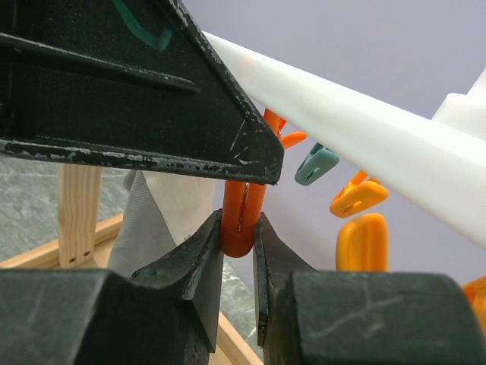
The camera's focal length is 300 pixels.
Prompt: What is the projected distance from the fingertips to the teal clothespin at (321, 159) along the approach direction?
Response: Around 3.2 cm

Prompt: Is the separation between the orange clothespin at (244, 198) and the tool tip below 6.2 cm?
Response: Yes

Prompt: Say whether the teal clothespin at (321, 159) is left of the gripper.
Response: No

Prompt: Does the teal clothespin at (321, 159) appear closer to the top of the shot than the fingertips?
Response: Yes

